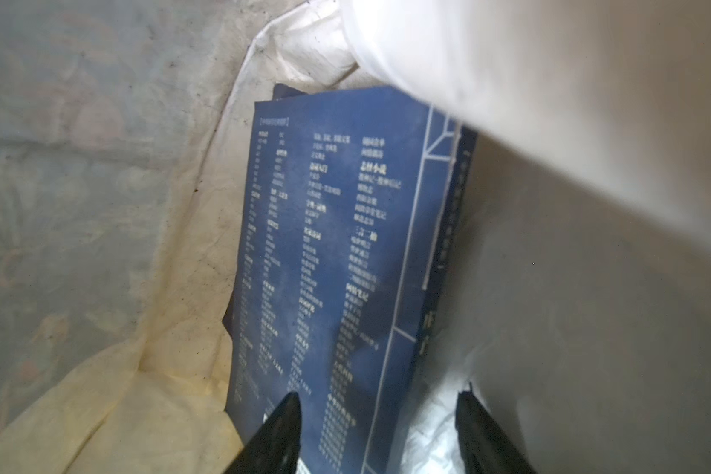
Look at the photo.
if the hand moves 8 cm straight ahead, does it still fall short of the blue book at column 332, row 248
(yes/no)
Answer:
No.
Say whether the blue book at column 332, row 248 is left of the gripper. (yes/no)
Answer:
Yes.
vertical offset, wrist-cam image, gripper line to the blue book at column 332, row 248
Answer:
Nudge it 3.8 cm up.
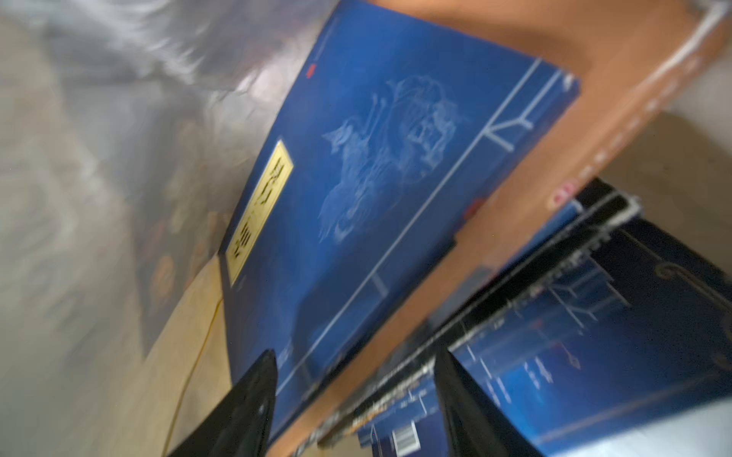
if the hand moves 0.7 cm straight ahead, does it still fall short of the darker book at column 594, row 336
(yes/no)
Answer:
Yes.
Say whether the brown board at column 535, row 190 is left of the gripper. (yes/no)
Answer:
No.
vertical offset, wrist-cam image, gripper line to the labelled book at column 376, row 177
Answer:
Nudge it 6.0 cm up.
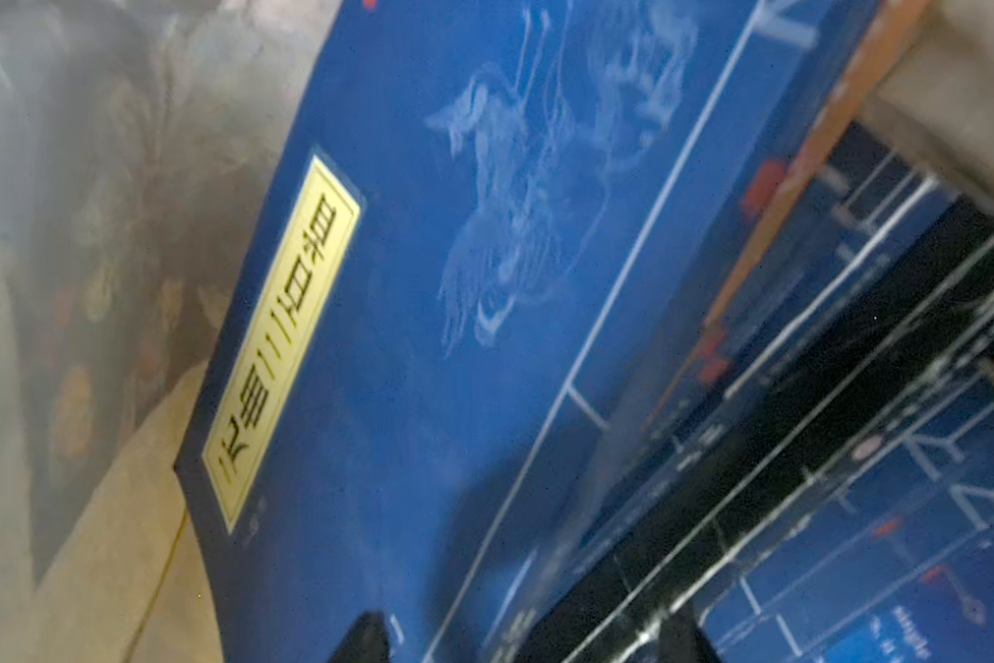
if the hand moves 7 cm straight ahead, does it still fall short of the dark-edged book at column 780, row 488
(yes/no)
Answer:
No.
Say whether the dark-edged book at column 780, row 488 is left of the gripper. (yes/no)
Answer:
No.
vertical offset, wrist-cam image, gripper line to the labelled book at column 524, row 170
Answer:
Nudge it 5.5 cm up.
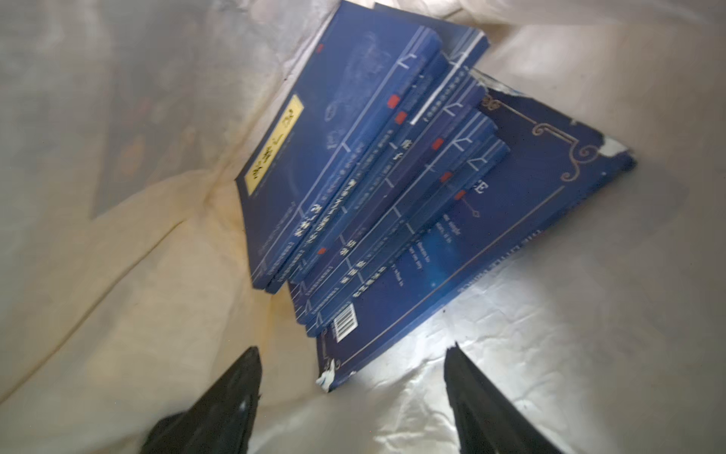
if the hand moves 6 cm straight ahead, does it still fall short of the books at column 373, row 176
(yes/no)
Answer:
Yes.
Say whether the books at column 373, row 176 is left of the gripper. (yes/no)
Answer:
No.
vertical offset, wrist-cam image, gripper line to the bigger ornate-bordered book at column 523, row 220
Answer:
Nudge it 2.8 cm up.
